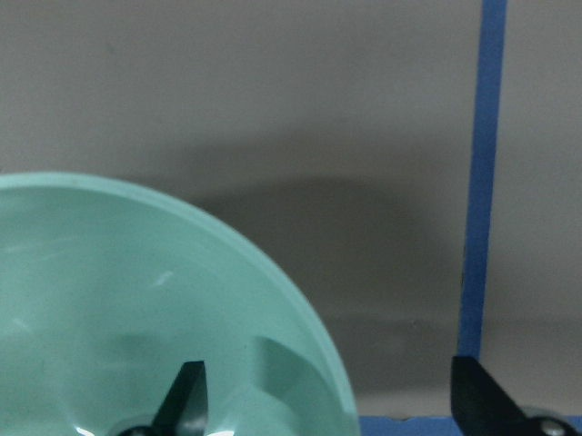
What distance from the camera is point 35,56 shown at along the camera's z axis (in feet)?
0.512

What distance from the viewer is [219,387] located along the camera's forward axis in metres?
0.164

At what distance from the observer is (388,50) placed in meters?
0.159

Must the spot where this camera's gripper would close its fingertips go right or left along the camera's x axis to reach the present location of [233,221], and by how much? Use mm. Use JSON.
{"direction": "left", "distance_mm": 36}

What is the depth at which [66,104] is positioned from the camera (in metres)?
0.158

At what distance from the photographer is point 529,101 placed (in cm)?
16.3

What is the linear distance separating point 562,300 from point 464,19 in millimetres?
119

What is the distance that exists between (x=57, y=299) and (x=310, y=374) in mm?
99

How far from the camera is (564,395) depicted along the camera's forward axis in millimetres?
176

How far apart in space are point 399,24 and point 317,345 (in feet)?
0.420

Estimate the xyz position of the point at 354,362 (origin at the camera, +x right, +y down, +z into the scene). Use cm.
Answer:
(2.4, 6.0, 17.2)

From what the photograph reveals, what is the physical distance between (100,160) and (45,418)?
3.97 inches

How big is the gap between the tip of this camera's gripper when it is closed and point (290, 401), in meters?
0.019

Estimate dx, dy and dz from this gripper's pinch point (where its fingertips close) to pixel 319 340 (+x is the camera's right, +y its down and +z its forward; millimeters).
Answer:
(-2, -9, 8)

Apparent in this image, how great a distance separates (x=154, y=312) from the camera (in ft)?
0.528

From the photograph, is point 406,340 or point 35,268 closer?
point 35,268

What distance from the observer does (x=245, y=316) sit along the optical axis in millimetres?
163

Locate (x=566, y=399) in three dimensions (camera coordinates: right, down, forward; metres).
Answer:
(0.115, 0.077, 0.177)

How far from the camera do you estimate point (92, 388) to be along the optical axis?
6.39 inches

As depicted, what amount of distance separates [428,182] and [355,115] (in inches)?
1.53

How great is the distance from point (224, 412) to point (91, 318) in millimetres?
63

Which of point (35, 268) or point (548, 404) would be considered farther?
point (548, 404)

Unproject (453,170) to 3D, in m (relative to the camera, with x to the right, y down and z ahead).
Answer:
(0.062, -0.018, 0.165)

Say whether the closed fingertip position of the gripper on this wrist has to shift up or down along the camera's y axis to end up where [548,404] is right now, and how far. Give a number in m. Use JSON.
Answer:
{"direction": "down", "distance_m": 0.021}
